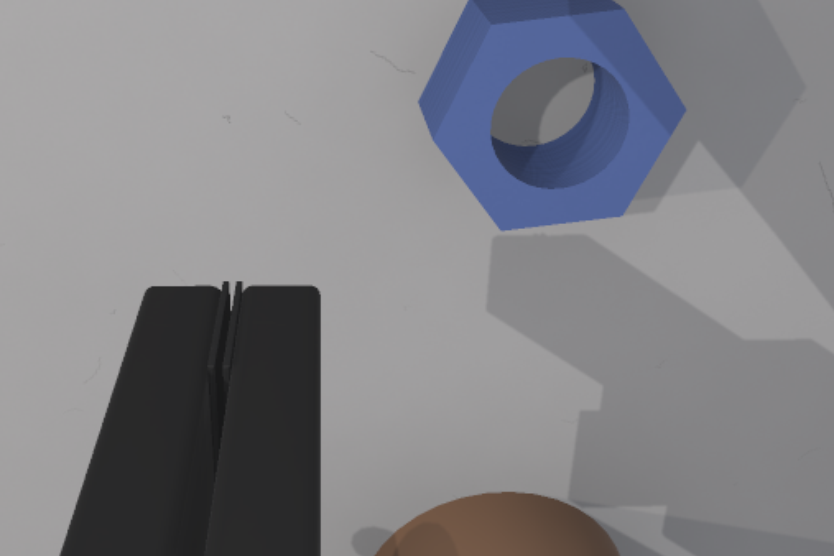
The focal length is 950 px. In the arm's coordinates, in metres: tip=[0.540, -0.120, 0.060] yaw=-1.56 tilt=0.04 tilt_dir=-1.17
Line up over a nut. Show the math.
Nut: pixel (586, 152)
Going straight down, the gripper lands at: (256, 108)
Offset right in the picture ≈ 0.061 m
Offset up in the picture ≈ -0.005 m
Picture right, in the arm's axes = (cos(yaw), sin(yaw)) = (cos(-1.56), sin(-1.56)) = (0.011, -1.000)
Picture up, in the arm's axes = (-sin(yaw), cos(yaw)) = (1.000, 0.011)
Move = offset right * picture right + offset up * picture up = 0.061 * (0.011, -1.000) + (-0.005) * (1.000, 0.011) = (-0.004, -0.061) m
New position = tip + move = (0.540, -0.120) + (-0.004, -0.061) = (0.536, -0.181) m
Distance to move = sqrt((-0.004)^2 + (-0.061)^2) = 0.061 m
Already lined up (within 0.02 m)? 0.061 >= 0.02, so no
